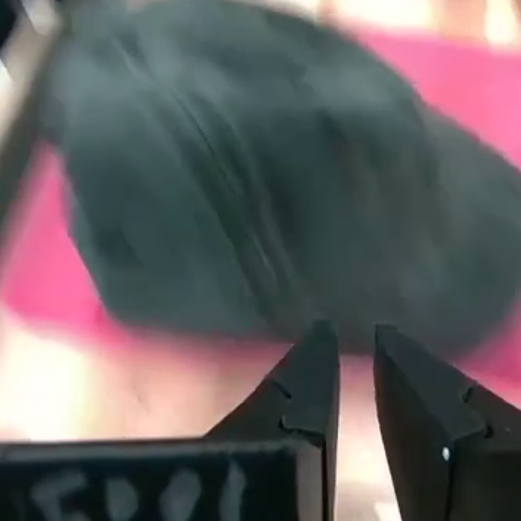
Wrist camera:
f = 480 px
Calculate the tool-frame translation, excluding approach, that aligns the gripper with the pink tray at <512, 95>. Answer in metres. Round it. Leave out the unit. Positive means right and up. (+0.13, +0.05)
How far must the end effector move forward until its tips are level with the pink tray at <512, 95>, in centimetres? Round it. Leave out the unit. 26
